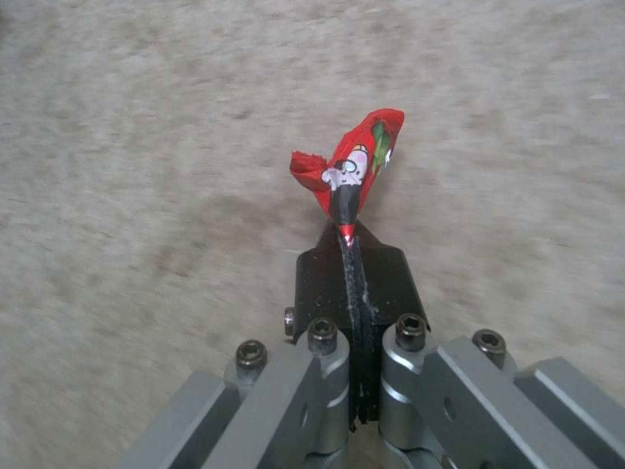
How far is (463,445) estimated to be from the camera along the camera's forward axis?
0.243 ft

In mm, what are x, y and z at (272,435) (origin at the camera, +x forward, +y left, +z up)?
(65, 7, -28)

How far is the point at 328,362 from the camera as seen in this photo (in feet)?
0.293

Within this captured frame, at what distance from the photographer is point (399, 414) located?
0.307 ft

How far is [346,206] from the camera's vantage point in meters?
0.128

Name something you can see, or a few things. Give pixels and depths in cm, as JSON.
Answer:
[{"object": "small red wrapper", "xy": [354, 167], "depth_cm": 13.0}]

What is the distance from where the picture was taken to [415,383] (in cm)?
8.9

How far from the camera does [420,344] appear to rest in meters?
0.091

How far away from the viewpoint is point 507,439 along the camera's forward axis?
6.3cm

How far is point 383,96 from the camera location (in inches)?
6.64
